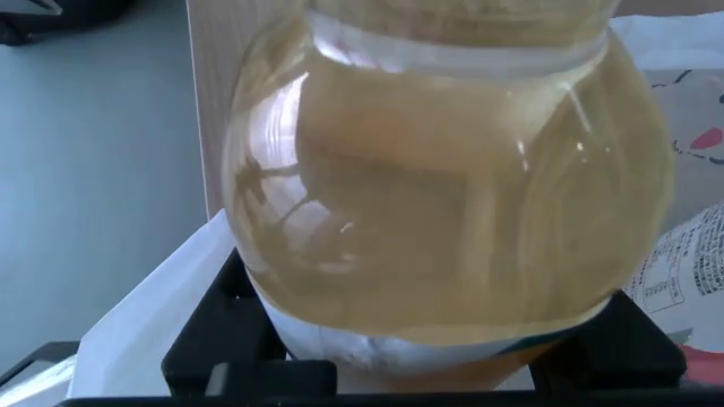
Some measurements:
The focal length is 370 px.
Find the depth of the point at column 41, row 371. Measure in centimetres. 69 centimetres
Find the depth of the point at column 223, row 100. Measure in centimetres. 25 centimetres
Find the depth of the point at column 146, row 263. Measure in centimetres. 91 centimetres
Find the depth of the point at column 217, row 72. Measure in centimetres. 26 centimetres
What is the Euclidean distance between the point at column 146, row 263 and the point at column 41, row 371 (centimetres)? 28 centimetres
